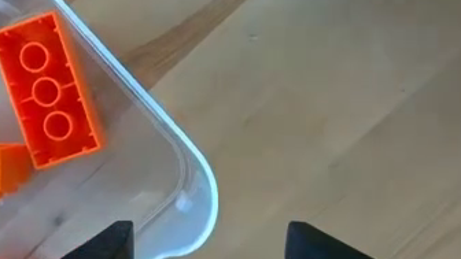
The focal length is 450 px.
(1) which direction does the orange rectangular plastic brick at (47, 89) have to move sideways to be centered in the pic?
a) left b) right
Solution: b)
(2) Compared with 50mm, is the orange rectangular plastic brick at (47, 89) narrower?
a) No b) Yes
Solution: b)
